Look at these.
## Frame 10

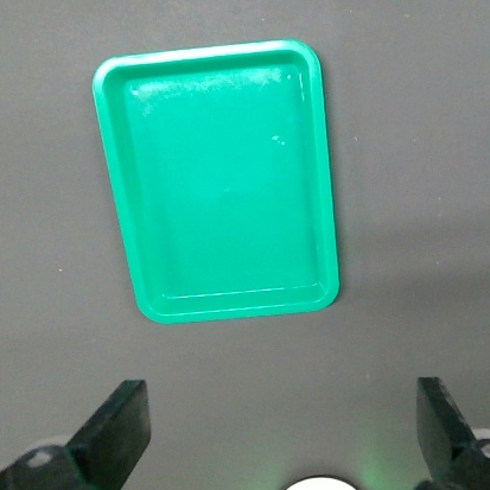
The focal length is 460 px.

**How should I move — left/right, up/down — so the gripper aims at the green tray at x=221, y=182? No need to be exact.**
11 centimeters left, 9 centimeters up

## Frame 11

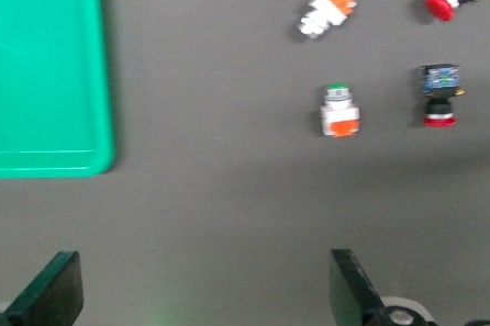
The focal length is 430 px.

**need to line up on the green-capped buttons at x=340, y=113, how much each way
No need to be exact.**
14 centimeters right, 4 centimeters up

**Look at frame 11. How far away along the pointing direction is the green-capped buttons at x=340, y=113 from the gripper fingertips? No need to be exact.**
approx. 36 centimeters

